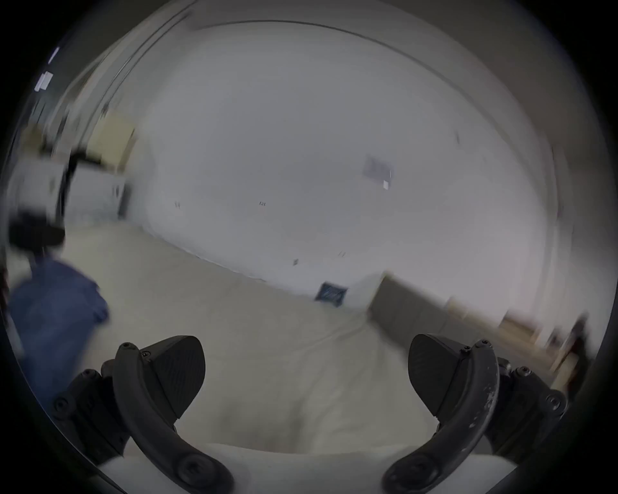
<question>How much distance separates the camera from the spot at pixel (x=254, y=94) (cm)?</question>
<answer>105.0 cm.</answer>
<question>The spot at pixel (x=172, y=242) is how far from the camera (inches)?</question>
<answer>41.5 in.</answer>
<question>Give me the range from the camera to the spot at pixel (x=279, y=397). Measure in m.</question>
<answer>0.324 m.</answer>
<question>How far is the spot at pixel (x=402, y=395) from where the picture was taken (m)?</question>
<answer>0.392 m.</answer>
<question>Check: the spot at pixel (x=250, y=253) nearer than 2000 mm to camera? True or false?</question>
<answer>True.</answer>
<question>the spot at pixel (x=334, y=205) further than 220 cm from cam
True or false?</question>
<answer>False.</answer>
